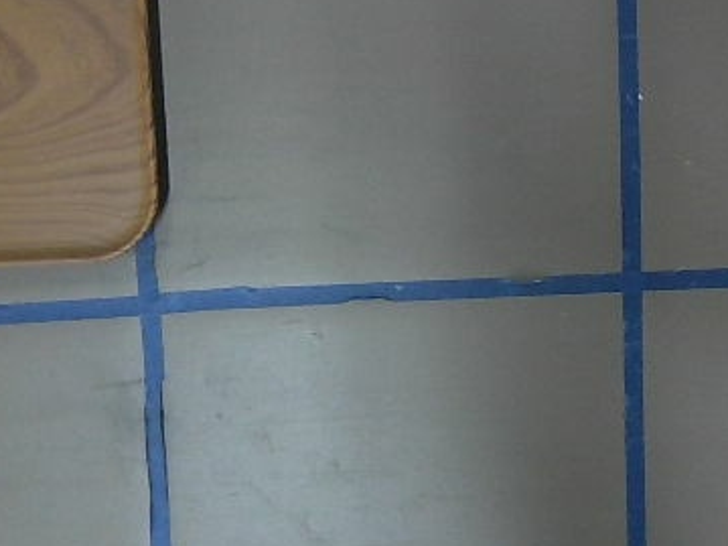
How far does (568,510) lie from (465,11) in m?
0.26

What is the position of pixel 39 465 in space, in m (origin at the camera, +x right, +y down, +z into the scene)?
(-0.162, 0.096, 0.487)

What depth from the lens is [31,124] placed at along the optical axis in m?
0.47

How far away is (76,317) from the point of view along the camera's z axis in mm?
479

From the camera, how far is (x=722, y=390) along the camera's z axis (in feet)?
1.54

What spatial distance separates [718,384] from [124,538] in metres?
0.31

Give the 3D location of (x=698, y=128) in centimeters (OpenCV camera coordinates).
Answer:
(16.7, -7.2, 45.7)

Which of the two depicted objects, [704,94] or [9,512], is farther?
[9,512]

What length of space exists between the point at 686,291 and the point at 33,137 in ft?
1.09

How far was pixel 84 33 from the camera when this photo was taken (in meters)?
0.46

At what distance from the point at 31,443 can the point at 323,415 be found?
14.6cm

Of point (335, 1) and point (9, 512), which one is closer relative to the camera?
point (335, 1)

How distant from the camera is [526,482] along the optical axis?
47.7 cm

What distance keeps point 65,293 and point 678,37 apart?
0.33 m

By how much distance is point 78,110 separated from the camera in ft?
1.53

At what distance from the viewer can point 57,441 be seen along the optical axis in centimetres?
48.6

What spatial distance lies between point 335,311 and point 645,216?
0.535ft

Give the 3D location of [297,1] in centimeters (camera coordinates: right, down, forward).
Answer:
(-3.3, -13.3, 46.0)

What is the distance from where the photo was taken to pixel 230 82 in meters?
0.47

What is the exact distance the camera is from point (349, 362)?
1.560ft
